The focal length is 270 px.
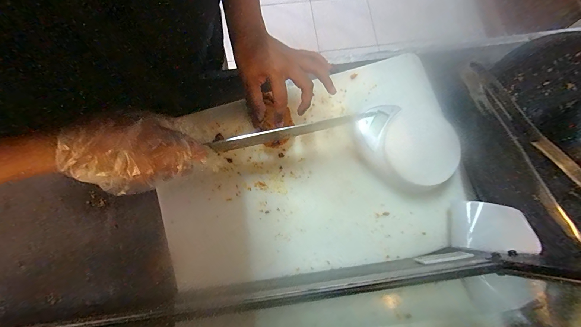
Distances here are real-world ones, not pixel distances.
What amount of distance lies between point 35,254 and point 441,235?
58.3 centimetres

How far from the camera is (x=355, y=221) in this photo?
0.394 meters

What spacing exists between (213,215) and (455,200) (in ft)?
1.145

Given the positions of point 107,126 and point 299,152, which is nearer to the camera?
point 107,126

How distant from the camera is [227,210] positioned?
1.282 feet

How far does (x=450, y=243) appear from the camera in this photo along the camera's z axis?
0.385 metres

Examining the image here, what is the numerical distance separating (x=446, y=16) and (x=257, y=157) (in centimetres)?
166.6

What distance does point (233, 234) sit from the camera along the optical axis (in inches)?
15.12

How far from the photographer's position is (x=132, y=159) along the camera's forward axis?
0.903 ft

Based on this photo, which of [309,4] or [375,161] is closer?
[375,161]

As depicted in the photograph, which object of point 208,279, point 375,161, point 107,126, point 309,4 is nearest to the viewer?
point 107,126

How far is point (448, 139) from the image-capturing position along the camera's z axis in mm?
384

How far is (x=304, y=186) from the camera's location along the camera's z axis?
40.1cm

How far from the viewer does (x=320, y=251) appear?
0.384 metres

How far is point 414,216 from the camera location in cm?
40.0

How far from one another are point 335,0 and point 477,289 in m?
1.461

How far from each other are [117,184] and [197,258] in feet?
0.491

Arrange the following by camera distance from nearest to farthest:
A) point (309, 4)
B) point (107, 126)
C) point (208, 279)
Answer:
point (107, 126), point (208, 279), point (309, 4)

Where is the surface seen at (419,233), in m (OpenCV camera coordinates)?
(0.187, 0.102, 0.395)

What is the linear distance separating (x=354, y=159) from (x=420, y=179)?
0.095m

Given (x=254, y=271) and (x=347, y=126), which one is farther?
(x=347, y=126)

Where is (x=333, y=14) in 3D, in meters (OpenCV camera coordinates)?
(0.224, -0.778, 1.418)

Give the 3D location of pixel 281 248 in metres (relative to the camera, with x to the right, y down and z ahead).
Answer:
(-0.013, 0.120, 0.381)
